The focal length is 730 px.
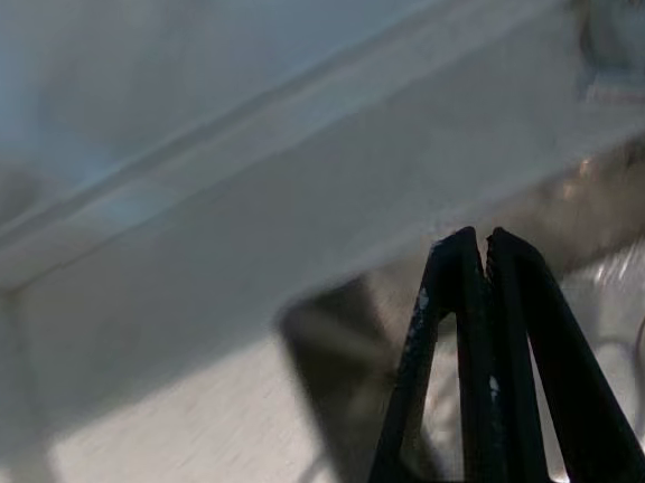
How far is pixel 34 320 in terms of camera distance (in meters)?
0.466

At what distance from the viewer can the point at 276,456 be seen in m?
0.393

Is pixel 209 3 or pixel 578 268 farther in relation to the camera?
pixel 578 268

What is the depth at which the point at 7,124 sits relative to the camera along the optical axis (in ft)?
1.173

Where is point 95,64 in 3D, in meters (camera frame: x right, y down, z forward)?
(-0.100, -0.079, 0.347)

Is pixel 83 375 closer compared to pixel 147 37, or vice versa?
pixel 147 37

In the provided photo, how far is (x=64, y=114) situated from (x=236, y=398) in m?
0.171

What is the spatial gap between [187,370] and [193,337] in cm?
2.0

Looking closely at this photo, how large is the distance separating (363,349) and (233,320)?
102mm

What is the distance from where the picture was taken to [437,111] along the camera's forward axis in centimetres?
43.7

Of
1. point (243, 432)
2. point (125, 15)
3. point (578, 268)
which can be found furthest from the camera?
point (578, 268)

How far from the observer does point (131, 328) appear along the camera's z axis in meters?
0.449

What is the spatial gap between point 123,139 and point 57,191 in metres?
0.050

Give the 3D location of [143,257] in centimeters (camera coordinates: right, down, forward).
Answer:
(-10.9, 1.1, 46.9)

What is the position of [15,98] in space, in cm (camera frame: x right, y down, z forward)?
(-13.4, -6.2, 34.6)

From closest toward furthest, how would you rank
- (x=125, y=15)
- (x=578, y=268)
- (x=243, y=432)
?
1. (x=125, y=15)
2. (x=243, y=432)
3. (x=578, y=268)

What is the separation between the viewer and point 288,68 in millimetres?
409

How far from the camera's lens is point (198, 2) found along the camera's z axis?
34.1cm

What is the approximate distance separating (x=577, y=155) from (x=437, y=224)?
8.8 centimetres

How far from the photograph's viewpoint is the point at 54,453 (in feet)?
1.414

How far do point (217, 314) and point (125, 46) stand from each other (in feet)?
0.532

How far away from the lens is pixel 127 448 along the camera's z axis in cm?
41.9

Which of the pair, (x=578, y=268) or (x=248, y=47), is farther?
(x=578, y=268)
